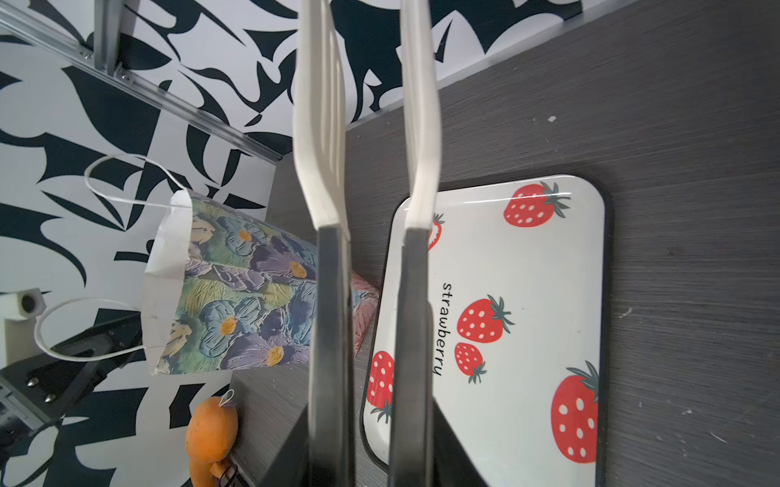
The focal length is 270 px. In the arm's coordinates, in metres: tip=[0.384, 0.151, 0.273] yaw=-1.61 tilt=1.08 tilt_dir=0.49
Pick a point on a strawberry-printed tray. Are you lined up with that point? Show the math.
Strawberry-printed tray: pixel (516, 242)
Going straight down, the gripper lands at: (548, 380)
Offset right in the picture ≈ 0.000 m
Offset up in the picture ≈ 0.134 m
Picture right, in the arm's axes = (cos(yaw), sin(yaw)) = (cos(-1.61), sin(-1.61)) = (-0.039, -0.999)
Picture up, in the arm's axes = (-sin(yaw), cos(yaw)) = (0.999, -0.039)
Move = offset right · picture right + offset up · picture up = 0.000 · (-0.039, -0.999) + 0.134 · (0.999, -0.039) = (0.134, -0.005) m
Goal = tip + move = (0.384, 0.151) + (0.134, -0.005) = (0.518, 0.146) m
Length of the move = √(0.134² + (-0.005)²) = 0.134 m
Lined up (within 0.02 m)? 0.134 ≥ 0.02, so no
